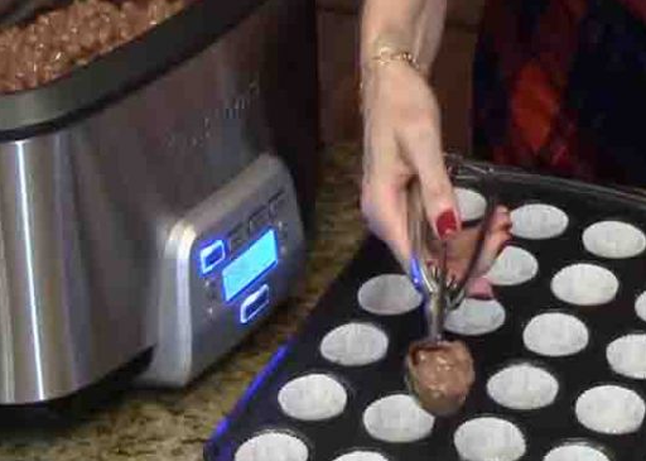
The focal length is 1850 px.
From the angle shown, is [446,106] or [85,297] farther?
[446,106]

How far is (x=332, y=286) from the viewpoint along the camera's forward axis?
1.08 meters

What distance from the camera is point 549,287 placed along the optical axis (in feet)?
3.52

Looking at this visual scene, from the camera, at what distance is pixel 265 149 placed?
1.06 meters

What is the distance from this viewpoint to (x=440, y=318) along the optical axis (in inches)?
39.4

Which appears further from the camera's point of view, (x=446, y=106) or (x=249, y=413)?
(x=446, y=106)

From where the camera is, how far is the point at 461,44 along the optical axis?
303 centimetres

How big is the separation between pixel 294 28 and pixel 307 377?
0.67 ft

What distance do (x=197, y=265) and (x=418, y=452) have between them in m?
0.16

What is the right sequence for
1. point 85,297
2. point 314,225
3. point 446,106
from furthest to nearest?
point 446,106, point 314,225, point 85,297

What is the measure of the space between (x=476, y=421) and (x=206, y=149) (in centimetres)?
21

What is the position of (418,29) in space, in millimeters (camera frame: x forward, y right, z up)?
(1121, 58, 122)

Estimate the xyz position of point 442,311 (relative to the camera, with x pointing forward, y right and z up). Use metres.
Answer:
(1.00, 0.06, -0.04)

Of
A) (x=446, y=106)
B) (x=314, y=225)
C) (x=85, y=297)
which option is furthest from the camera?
(x=446, y=106)

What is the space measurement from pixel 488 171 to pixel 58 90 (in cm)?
34

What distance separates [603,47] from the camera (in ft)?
4.38

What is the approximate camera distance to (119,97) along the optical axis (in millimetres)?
933

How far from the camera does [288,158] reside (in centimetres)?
108

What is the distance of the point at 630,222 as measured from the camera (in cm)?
112

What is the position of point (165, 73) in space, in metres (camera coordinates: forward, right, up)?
(0.96, -0.08, 0.08)

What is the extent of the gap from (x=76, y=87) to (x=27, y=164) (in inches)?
1.8

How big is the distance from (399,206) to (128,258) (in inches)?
5.9

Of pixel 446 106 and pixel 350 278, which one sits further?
pixel 446 106
